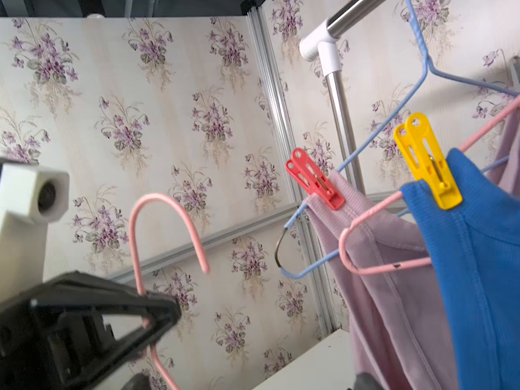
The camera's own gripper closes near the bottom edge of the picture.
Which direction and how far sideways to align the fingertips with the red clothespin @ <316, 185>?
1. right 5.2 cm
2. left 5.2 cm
1
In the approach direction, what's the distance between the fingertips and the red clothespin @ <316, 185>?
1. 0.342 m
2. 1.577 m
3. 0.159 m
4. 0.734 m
3
